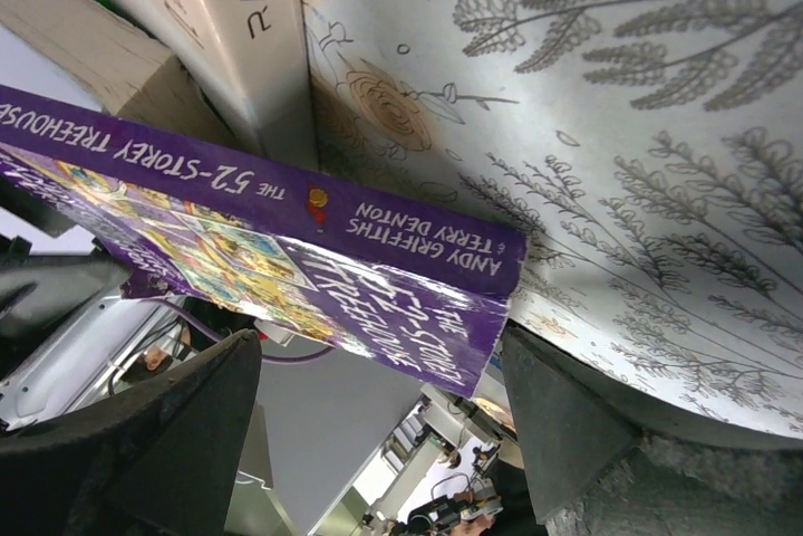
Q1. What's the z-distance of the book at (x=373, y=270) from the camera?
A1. Roughly 120 mm.

